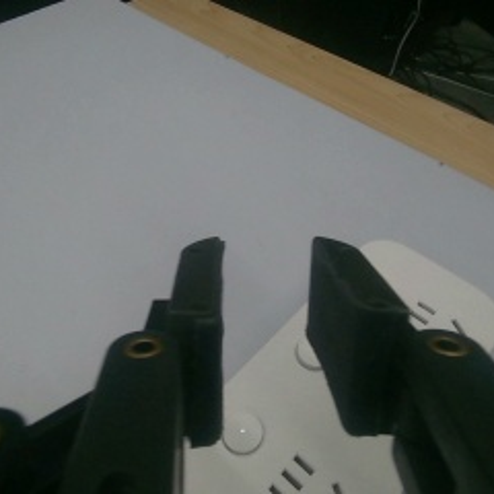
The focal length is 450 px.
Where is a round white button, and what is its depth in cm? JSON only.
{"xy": [243, 427], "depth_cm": 15.6}
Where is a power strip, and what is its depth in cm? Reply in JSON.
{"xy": [287, 451], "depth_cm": 15.1}
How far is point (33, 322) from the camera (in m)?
0.221
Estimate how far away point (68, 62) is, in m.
0.380
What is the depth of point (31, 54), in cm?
39.2
